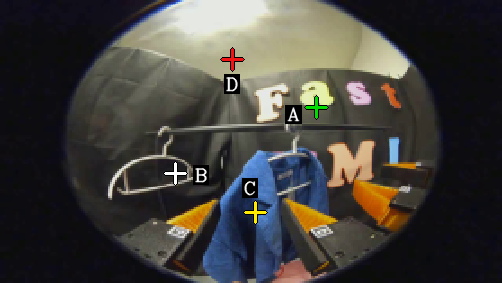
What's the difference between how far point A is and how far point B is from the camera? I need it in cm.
Roughly 17 centimetres.
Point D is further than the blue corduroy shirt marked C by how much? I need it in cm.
Roughly 104 centimetres farther from the camera.
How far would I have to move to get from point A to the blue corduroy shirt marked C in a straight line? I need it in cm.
It's about 82 centimetres.
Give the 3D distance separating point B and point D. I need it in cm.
Roughly 150 centimetres.
